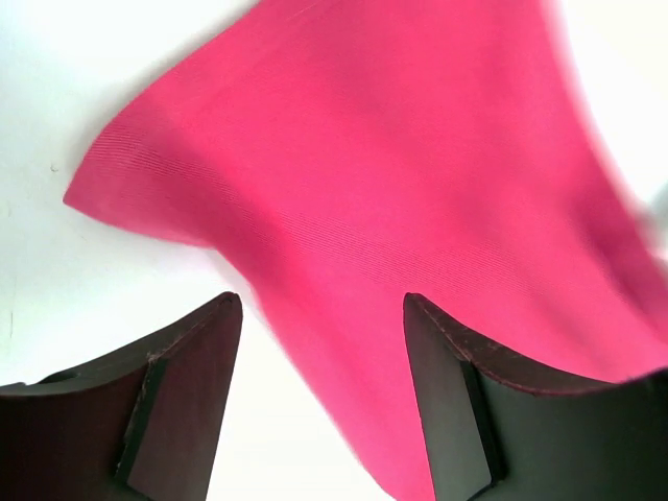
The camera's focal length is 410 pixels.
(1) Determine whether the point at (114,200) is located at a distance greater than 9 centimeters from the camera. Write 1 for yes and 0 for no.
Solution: 1
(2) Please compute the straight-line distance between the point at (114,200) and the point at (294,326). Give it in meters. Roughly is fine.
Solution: I get 0.11 meters.
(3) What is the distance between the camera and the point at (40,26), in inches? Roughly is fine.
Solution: Somewhere near 7 inches.
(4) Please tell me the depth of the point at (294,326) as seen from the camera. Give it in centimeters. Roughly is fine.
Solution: 24 centimeters.
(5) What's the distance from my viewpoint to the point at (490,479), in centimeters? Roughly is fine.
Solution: Around 7 centimeters.
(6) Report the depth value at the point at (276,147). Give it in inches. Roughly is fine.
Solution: That's 8 inches.
